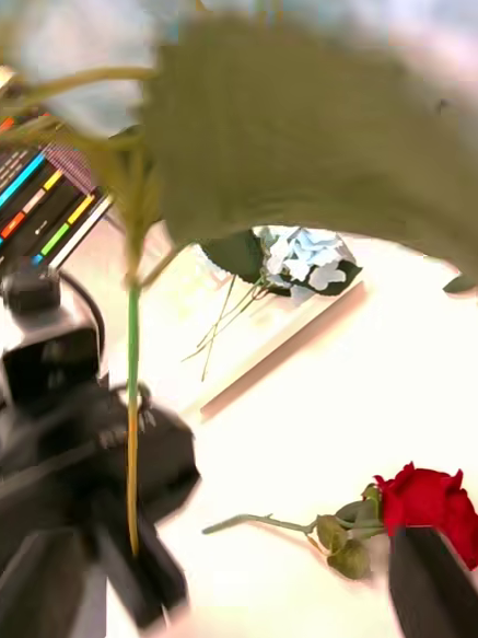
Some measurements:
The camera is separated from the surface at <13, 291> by one hundred eighty-four millimetres.
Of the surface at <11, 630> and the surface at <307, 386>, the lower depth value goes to the surface at <11, 630>.
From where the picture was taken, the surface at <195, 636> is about four hundred thirty-one millimetres away.
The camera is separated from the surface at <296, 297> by five hundred eighty-five millimetres.
